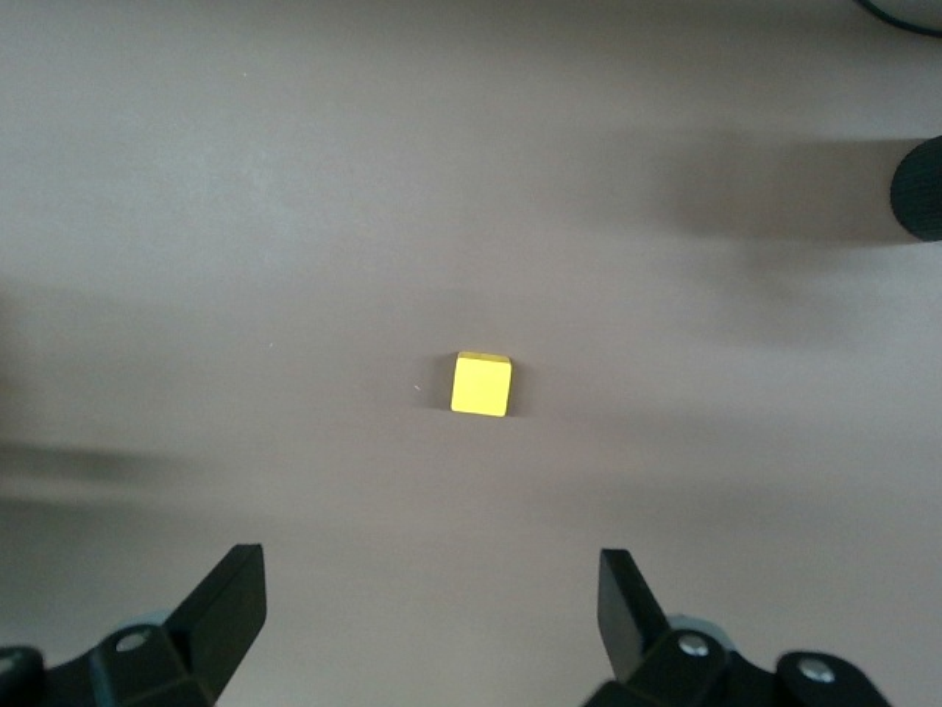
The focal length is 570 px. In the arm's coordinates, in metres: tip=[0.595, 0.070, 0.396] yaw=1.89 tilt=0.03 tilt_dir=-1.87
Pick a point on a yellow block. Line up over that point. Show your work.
Yellow block: pixel (482, 374)
Where the gripper would land: (468, 384)
Offset right in the image ~ 0.012 m
Offset up in the image ~ 0.009 m
Image right, in the arm's axes = (cos(yaw), sin(yaw)) = (cos(1.89), sin(1.89)) = (-0.314, 0.949)
Image up, in the arm's axes = (-sin(yaw), cos(yaw)) = (-0.949, -0.314)
Move = offset right * image right + offset up * image up = 0.012 * (-0.314, 0.949) + 0.009 * (-0.949, -0.314) = (-0.012, 0.009) m
New position = tip + move = (0.595, 0.070) + (-0.012, 0.009) = (0.583, 0.079) m
Distance to move = sqrt((-0.012)**2 + 0.009**2) = 0.015 m
Lined up before the move (within 0.02 m)? 0.015 < 0.02, so yes
